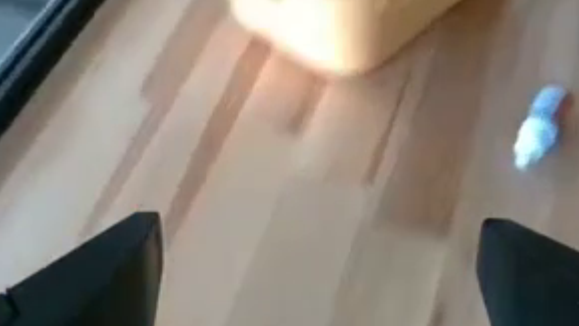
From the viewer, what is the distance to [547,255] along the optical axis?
3.55 inches

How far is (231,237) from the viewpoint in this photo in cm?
33.9

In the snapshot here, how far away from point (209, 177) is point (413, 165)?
11.2 centimetres

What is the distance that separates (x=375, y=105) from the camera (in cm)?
38.0

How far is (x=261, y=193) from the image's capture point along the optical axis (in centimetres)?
35.3

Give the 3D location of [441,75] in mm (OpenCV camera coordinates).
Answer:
(90, -53, 388)

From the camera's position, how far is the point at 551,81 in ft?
1.229

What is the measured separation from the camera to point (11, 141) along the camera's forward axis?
1.310 ft

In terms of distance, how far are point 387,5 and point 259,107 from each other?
97 millimetres

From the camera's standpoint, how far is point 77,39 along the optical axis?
45.1cm

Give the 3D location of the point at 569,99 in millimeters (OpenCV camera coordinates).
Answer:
(152, -35, 354)

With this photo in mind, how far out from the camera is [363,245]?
1.070 feet

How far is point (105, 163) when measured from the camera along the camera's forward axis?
37.9 cm

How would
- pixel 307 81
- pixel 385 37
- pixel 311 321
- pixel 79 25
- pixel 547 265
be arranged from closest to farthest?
pixel 547 265 → pixel 311 321 → pixel 385 37 → pixel 307 81 → pixel 79 25

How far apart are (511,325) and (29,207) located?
0.325 metres

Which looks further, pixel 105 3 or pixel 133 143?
pixel 105 3

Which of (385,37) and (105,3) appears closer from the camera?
(385,37)

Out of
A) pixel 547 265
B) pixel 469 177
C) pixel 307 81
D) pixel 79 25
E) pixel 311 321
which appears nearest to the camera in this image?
pixel 547 265

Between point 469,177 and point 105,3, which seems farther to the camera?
point 105,3

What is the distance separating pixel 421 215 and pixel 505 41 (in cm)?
13.8

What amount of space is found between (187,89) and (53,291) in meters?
0.339

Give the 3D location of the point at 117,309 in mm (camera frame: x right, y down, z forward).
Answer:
(-22, 19, 83)

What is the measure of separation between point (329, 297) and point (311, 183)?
0.067m
